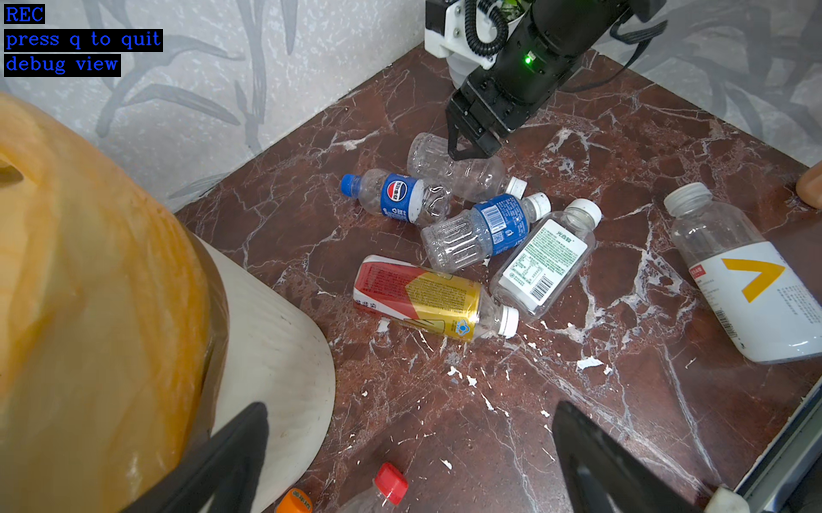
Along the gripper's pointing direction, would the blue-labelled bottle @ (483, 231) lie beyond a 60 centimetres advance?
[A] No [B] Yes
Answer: [A]
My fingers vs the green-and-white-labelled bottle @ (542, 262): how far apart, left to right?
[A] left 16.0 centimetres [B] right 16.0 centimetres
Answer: [B]
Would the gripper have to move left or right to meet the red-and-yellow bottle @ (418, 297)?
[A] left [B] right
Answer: [B]
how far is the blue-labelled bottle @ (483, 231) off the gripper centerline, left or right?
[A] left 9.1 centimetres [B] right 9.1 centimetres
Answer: [B]
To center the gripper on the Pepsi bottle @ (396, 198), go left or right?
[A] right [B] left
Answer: [B]
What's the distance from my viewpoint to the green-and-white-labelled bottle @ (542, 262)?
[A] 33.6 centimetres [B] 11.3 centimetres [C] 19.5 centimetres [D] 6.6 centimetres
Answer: [A]
